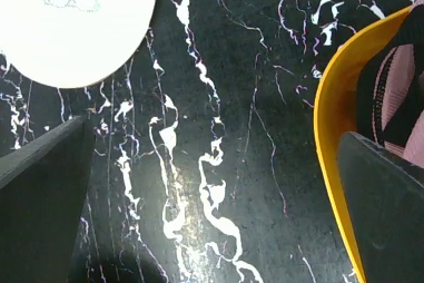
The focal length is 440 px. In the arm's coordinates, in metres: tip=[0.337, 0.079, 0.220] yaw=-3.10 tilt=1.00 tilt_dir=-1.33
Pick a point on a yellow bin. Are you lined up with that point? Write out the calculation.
Yellow bin: at (345, 92)
Going straight down, the gripper lands at: (290, 135)
Error right in the picture ≈ 0.043 m
Error up in the picture ≈ 0.024 m
Picture right, in the arm's axes = (cos(yaw), sin(yaw)) = (cos(-3.10), sin(-3.10)) = (-0.999, -0.042)
Picture up, in the arm's axes = (-sin(yaw), cos(yaw)) = (0.042, -0.999)
Move = error right × picture right + error up × picture up = 0.043 × (-0.999, -0.042) + 0.024 × (0.042, -0.999) = (-0.042, -0.026) m
Target = tip + move = (0.337, 0.079) + (-0.042, -0.026) = (0.295, 0.053) m
Distance to move = √((-0.042)² + (-0.026)²) = 0.049 m
Lined up (within 0.02 m)? 0.049 ≥ 0.02, so no
